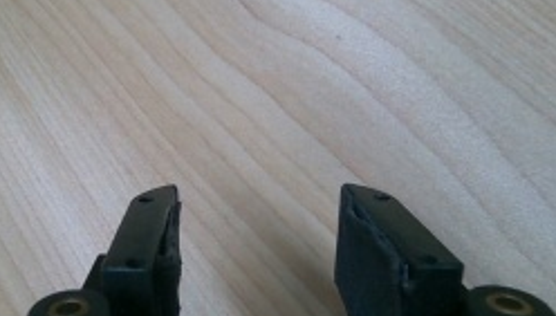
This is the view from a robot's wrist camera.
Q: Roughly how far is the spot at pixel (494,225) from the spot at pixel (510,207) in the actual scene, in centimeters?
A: 0.6
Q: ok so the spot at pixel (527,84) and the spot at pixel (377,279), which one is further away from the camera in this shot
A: spot at pixel (527,84)
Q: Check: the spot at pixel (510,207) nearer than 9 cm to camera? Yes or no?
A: No.
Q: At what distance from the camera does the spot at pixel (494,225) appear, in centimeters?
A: 12.3
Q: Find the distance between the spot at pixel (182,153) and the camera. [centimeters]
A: 13.4
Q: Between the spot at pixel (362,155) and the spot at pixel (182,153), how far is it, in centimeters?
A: 4.8
